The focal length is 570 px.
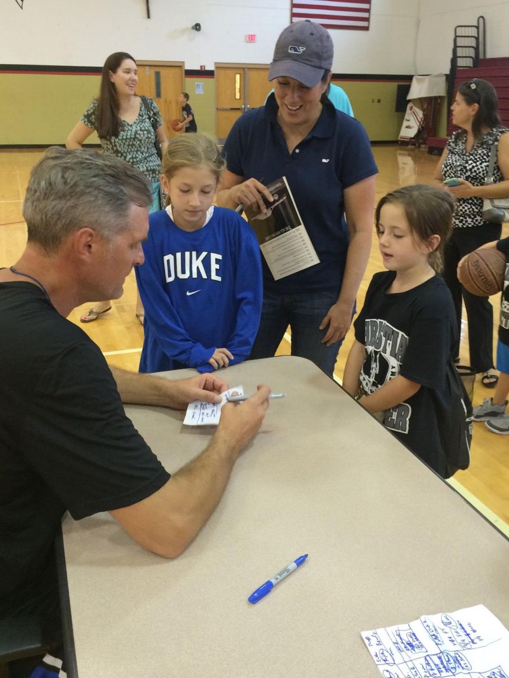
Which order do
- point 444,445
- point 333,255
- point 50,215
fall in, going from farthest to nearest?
point 333,255 → point 444,445 → point 50,215

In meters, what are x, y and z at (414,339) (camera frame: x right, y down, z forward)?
(0.51, 0.00, 1.80)

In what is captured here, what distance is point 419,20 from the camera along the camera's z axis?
16.4 meters

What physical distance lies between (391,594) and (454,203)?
141 centimetres

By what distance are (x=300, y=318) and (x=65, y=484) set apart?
1.47m

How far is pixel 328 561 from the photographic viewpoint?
3.76ft

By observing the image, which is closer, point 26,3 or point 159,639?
point 159,639

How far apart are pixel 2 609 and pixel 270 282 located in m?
1.53

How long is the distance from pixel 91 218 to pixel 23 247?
5623 mm

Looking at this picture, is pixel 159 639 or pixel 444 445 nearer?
pixel 159 639

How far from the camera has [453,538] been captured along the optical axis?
1206 mm

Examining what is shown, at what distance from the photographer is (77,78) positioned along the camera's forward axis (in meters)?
13.9

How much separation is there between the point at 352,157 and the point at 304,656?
1.74 m

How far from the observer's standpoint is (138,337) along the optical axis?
4543 mm

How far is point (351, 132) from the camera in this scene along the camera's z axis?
215 cm

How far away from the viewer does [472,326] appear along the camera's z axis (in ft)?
12.0

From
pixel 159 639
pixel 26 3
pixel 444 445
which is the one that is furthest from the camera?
pixel 26 3

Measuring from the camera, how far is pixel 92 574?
3.70 ft

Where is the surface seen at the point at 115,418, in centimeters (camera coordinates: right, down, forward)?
(-27, 16, 112)

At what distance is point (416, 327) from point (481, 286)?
1465 millimetres

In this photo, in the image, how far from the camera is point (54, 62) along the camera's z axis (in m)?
13.5

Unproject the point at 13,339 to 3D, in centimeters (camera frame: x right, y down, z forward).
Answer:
(-46, 0, 108)
